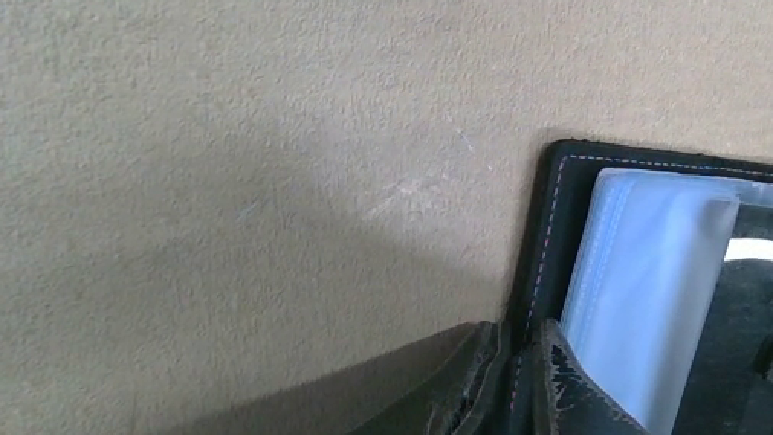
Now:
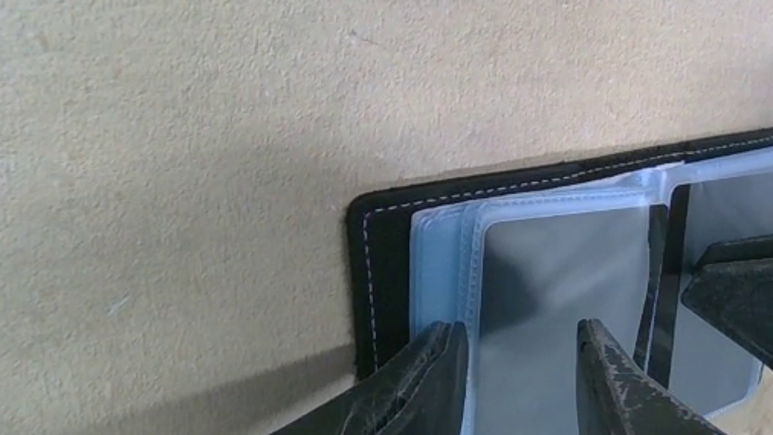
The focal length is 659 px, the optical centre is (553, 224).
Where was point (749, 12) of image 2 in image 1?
out of view
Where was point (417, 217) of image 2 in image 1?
moved
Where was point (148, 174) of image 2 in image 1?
[279, 70]
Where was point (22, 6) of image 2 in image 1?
out of view
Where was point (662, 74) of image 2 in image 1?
out of view
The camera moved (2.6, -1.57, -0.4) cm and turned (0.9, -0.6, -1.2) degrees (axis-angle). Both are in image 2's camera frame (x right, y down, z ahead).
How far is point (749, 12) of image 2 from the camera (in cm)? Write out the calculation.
In image 1: out of view, so can't triangulate
Depth ~ 19.1 cm
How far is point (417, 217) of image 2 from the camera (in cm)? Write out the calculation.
In image 1: it moved, so can't triangulate
Depth ~ 14.0 cm
